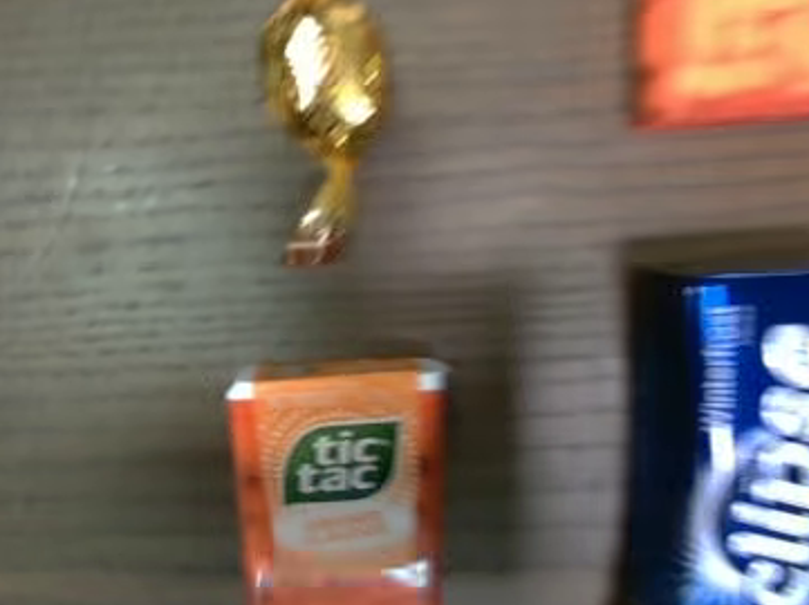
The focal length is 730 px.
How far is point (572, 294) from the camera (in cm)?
13.6
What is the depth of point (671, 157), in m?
0.132
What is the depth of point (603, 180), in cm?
13.2
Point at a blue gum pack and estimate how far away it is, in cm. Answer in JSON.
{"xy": [772, 498], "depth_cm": 12.5}
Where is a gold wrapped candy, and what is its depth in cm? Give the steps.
Position in the image: (317, 101)
Endpoints: (280, 123), (383, 115)
Apparent size = √((383 − 280)² + (123 − 115)²) = 103 px
Real size ≈ 1.7 cm
Depth = focal length × real size ÷ apparent size = 730 × 1.7 ÷ 103 = 12.0 cm
